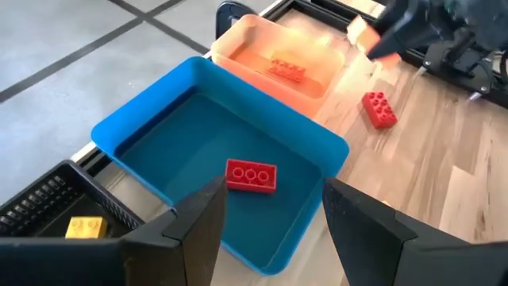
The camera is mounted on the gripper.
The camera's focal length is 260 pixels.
Q1. How much does the wrist need to advance for the fingertips to be even with the yellow brick? Use a full sentence.
A1. The gripper's remaining advance to be level with the yellow brick is 129 millimetres.

Q2. To line the tool tip up with the black slotted bin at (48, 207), do you move up or down in the image? Use a full sentence.
A2. Seen from the hand camera, aiming at the black slotted bin calls for a shift down.

Q3. Looking down the gripper's axis, how far ahead of the tips is the black slotted bin? Use a full sentence.
A3. The along-axis distance from the fingertips to the black slotted bin works out to 142 millimetres.

Q4. What's the planar correction from the current tool axis to the yellow brick? Use a full sentence.
A4. To aim the arm at the yellow brick, jog it 192 millimetres to the left and 120 millimetres down.

